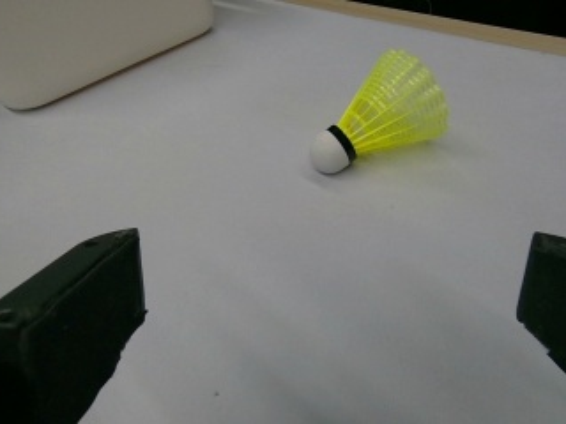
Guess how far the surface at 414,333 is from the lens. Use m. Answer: ~0.162 meters.
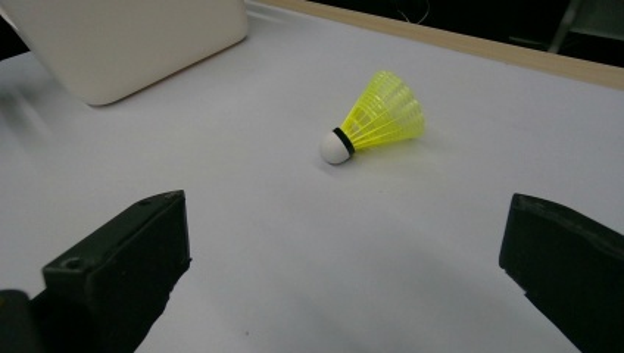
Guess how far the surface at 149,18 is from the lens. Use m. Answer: ~0.350 meters.
